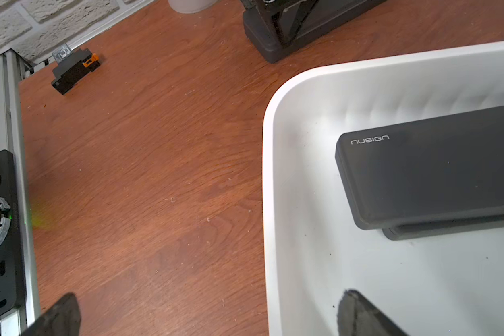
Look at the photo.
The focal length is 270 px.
**Question:** The white tray at pixel 500,297: left or right of the hand?
**Answer:** right

